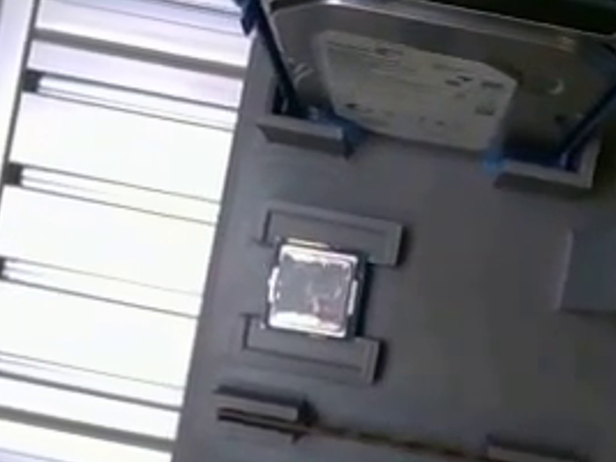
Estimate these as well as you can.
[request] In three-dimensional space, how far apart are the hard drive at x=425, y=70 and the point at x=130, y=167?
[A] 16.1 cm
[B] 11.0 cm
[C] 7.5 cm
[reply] A
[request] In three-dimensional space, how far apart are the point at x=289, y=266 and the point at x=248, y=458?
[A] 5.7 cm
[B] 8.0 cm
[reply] B
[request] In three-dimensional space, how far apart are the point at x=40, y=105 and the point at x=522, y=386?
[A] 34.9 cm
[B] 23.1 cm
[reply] B
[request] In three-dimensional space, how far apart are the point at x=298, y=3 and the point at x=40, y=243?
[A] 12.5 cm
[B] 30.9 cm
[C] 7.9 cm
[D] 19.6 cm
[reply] D
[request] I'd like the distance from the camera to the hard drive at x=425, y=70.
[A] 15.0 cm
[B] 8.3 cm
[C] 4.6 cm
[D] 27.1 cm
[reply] D
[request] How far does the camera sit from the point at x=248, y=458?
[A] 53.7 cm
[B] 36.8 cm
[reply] B
